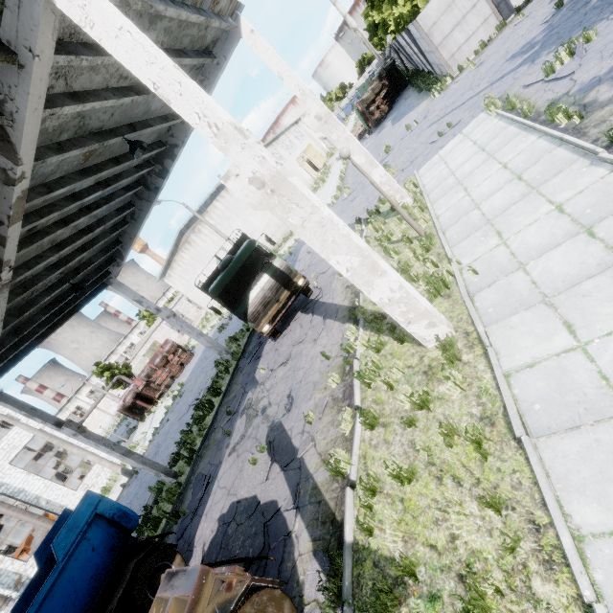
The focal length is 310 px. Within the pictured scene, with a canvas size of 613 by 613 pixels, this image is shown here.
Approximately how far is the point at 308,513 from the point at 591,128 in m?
9.65

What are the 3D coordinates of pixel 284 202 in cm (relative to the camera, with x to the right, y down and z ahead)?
(-33, -161, 475)

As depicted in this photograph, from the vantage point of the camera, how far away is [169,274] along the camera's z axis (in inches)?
1449

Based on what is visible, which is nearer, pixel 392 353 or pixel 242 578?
pixel 242 578

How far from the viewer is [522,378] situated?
4.32 metres

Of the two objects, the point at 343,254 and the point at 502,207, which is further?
the point at 502,207

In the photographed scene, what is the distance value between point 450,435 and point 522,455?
927mm

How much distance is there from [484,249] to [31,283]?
13057 millimetres

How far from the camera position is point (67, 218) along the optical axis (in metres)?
9.50

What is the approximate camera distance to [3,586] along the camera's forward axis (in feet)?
64.7

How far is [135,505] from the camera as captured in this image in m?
15.5

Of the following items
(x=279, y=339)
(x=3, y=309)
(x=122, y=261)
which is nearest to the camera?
(x=3, y=309)

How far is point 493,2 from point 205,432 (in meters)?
25.8

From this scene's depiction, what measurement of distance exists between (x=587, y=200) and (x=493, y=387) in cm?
375

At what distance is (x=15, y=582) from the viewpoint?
66.0ft

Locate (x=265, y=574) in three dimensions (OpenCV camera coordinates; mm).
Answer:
(-770, 5067, 5801)

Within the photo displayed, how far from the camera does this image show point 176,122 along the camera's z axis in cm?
1047

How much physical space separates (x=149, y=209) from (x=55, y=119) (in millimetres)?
7325

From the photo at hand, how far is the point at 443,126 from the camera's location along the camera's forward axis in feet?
45.6

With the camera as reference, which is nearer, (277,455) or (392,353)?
(392,353)

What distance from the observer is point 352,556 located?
4.68m

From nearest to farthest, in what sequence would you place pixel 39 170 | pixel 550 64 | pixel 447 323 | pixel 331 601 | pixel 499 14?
pixel 331 601, pixel 447 323, pixel 39 170, pixel 550 64, pixel 499 14

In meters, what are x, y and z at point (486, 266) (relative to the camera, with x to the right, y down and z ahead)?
(3.67, -0.81, 6.27)
